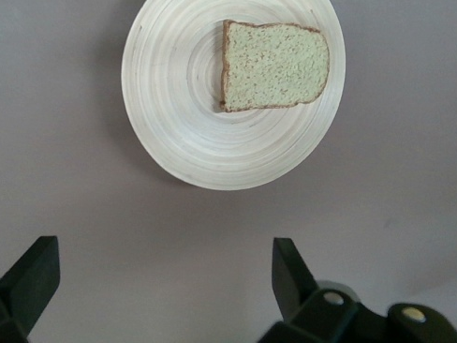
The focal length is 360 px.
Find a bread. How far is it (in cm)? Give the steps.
Pixel: (275, 64)
Opposite edges: (223, 65), (328, 69)
Size in pixels = √((328 - 223)² + (69 - 65)²) = 105 px
True size ≈ 14.2 cm
Distance = focal length × true size / size in pixels = 360 × 14.2 / 105 = 48.7 cm
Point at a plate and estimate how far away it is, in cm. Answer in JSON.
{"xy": [211, 148], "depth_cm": 48.7}
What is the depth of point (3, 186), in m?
0.44
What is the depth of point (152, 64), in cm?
43.6
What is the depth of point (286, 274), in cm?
12.7
